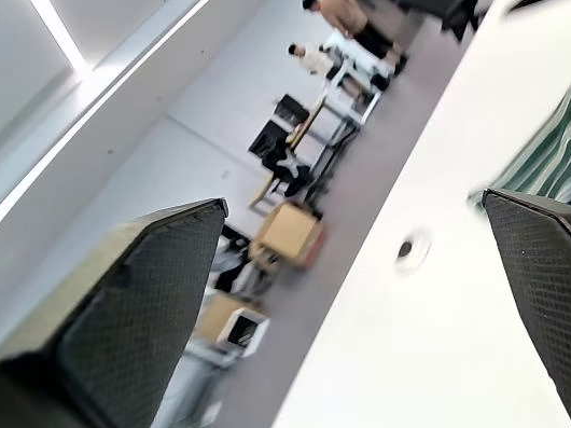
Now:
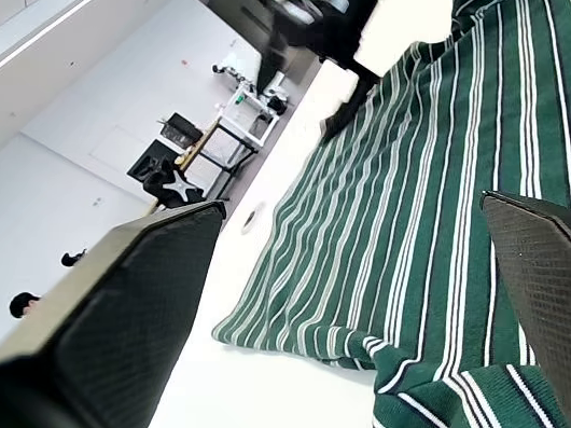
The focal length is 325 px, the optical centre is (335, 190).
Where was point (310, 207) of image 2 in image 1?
hidden
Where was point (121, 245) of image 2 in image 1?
on the gripper
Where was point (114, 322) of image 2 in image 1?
on the gripper
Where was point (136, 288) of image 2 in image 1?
on the gripper
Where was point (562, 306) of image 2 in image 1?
on the gripper
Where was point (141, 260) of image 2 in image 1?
on the gripper
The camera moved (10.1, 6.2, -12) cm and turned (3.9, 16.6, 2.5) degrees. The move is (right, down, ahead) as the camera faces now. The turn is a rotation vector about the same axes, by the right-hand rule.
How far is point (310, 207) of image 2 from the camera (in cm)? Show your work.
In image 1: hidden, so can't triangulate
Estimated depth ≈ 41.8 cm
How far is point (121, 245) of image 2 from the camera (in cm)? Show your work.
In image 1: it moves with the camera, so can't triangulate
Estimated depth ≈ 6.4 cm
